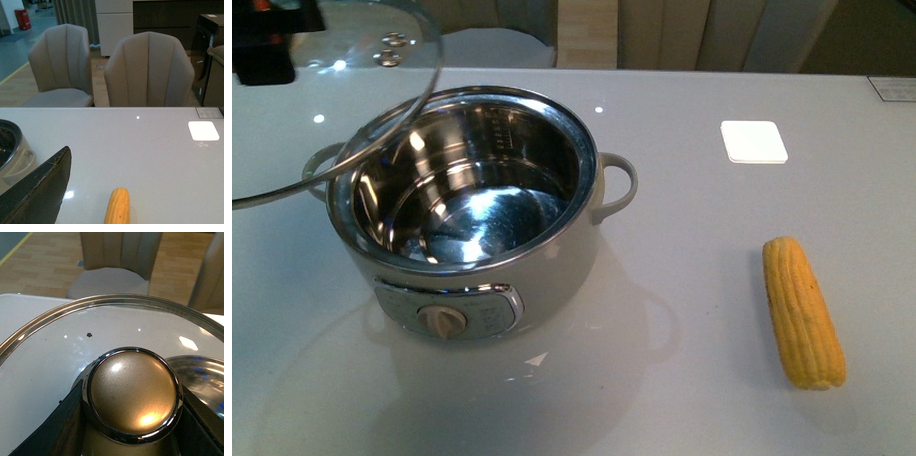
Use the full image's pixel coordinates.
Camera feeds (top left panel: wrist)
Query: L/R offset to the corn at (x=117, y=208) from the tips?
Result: 41 millimetres to the left
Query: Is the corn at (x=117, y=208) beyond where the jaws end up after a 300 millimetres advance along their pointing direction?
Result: no
